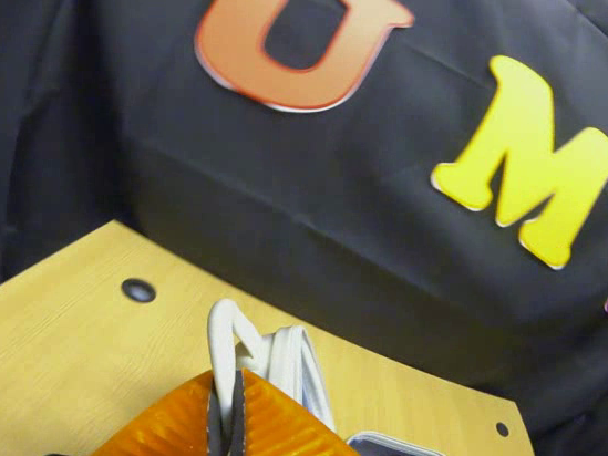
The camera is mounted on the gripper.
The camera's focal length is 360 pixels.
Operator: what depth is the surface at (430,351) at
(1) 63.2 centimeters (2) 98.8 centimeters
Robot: (1) 63.2 centimeters
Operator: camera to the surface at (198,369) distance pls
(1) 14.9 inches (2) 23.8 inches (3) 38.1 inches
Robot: (1) 14.9 inches
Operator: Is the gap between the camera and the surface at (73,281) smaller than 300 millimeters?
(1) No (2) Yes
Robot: (1) No
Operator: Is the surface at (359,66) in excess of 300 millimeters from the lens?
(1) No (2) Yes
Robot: (2) Yes
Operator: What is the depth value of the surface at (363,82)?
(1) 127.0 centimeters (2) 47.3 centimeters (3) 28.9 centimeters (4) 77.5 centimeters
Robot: (2) 47.3 centimeters
